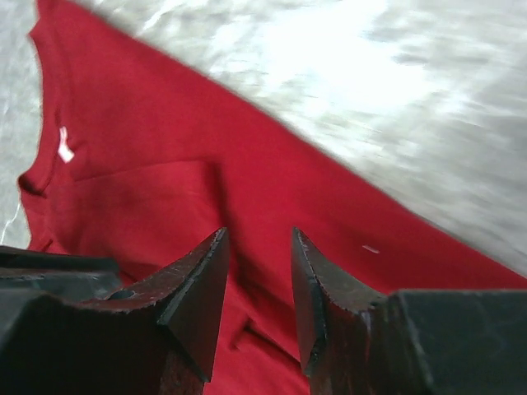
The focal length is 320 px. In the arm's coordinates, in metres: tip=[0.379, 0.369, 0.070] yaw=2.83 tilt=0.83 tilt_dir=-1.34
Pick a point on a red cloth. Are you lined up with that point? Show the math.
Red cloth: pixel (178, 160)
Where the gripper would land if lowered vertically: (297, 216)
Offset right in the picture ≈ -0.089 m
Offset up in the picture ≈ 0.028 m
Picture right, in the arm's axes = (cos(yaw), sin(yaw)) = (cos(2.83), sin(2.83)) = (-0.952, 0.307)
Picture up, in the arm's axes = (-sin(yaw), cos(yaw)) = (-0.307, -0.952)
Move = offset right × picture right + offset up × picture up = -0.089 × (-0.952, 0.307) + 0.028 × (-0.307, -0.952) = (0.076, -0.054) m
Goal = tip + move = (0.379, 0.369) + (0.076, -0.054) = (0.455, 0.315) m
Distance to move = √(0.076² + (-0.054)²) = 0.093 m
Lined up (within 0.02 m)? 0.093 ≥ 0.02, so no
